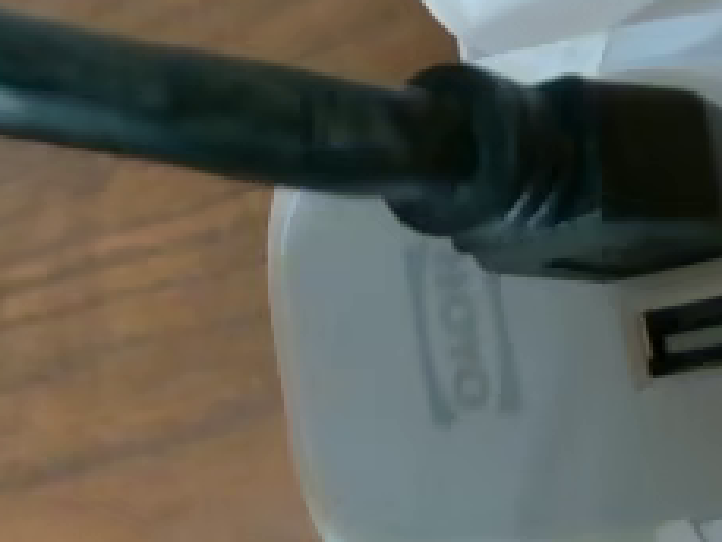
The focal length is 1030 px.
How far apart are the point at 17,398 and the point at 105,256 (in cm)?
3.3

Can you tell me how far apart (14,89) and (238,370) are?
0.132 m

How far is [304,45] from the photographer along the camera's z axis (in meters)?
0.168

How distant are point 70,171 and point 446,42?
0.076 meters

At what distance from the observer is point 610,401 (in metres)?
0.081

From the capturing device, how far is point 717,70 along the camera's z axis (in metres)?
0.079

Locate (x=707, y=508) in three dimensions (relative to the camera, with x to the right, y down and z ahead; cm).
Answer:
(2.7, 1.8, 7.7)

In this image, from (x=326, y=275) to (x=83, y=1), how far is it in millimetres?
118

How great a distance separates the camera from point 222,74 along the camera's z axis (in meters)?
0.043

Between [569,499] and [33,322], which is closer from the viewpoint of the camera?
[569,499]

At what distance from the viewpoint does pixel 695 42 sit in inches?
3.21

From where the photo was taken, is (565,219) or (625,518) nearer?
(565,219)

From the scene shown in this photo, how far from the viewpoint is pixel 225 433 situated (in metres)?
0.172

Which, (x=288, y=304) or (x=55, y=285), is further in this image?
(x=55, y=285)

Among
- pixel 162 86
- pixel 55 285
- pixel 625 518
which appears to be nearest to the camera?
pixel 162 86

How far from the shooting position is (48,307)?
0.191 metres

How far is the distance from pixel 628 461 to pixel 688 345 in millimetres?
11

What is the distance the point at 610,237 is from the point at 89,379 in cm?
14.3

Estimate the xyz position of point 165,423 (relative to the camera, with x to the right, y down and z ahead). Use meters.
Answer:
(-0.033, 0.026, 0.178)

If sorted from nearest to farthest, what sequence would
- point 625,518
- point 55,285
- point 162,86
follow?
1. point 162,86
2. point 625,518
3. point 55,285

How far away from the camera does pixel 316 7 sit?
16.7cm

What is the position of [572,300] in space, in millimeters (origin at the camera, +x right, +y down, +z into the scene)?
(17, 2, 83)

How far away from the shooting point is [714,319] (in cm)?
7.8
